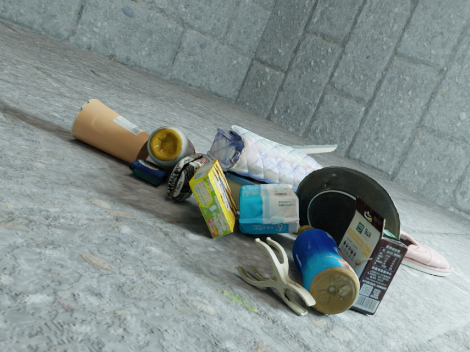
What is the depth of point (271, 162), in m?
0.868
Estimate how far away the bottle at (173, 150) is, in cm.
91.1
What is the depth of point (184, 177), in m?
0.800
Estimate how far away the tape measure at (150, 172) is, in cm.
82.1
